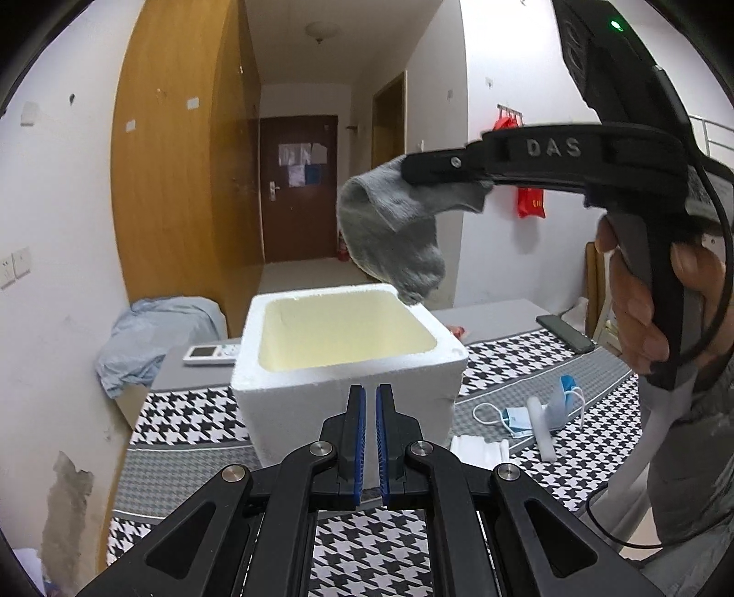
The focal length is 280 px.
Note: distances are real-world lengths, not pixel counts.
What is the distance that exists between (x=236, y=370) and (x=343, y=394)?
0.080 m

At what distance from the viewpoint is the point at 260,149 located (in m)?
3.009

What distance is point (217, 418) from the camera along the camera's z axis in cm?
34.2

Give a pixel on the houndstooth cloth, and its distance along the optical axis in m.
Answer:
(191, 413), 0.342 m

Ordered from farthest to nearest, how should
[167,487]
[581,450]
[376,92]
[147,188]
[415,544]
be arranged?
[376,92] → [147,188] → [581,450] → [167,487] → [415,544]

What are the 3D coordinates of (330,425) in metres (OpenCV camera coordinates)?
(-0.014, 0.038, 0.096)

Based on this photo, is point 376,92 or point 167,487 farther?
point 376,92

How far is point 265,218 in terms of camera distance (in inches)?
135.61

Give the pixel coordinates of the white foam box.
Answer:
[348,363]

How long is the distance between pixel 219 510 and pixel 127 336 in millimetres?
1371

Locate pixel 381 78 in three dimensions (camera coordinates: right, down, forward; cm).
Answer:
(12.5, -233.0, 198.9)

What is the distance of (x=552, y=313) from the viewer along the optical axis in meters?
1.932

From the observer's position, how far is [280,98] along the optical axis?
2.745 meters

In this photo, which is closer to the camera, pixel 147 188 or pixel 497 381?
pixel 497 381

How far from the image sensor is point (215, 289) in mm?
1287

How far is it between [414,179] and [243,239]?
224.5 centimetres

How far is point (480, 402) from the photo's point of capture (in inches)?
15.13

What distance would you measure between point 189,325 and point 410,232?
3.909ft

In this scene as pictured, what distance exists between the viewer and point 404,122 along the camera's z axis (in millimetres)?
1772
